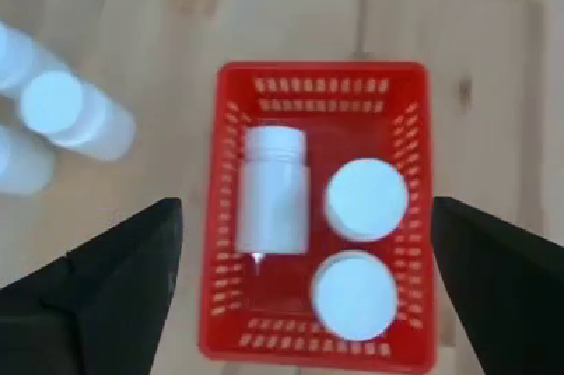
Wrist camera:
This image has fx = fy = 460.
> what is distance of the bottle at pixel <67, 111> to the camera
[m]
Seen from the camera, the bottle at pixel <67, 111> lies at a depth of 0.242 m.
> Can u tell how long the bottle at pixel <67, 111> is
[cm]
The actual length of the bottle at pixel <67, 111> is close to 7.2 cm.
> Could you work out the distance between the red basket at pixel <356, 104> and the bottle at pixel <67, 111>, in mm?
In the real scene, the red basket at pixel <356, 104> and the bottle at pixel <67, 111> are separated by 165 mm, point to point.
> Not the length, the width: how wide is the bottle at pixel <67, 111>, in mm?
The bottle at pixel <67, 111> has a width of 37 mm.
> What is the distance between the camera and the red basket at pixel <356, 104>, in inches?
The distance from the camera to the red basket at pixel <356, 104> is 11.1 in.
